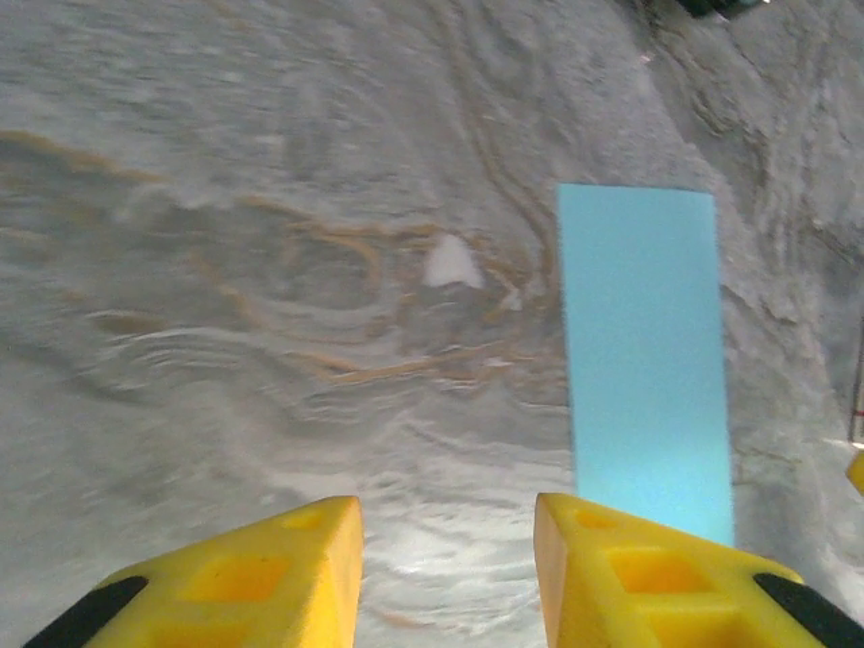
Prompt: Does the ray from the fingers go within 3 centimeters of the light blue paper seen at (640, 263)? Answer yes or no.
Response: No.

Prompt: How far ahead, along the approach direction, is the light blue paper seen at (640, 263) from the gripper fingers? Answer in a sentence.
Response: The fingertips would come level with the light blue paper seen at (640, 263) after a forward move of 14.4 centimeters.

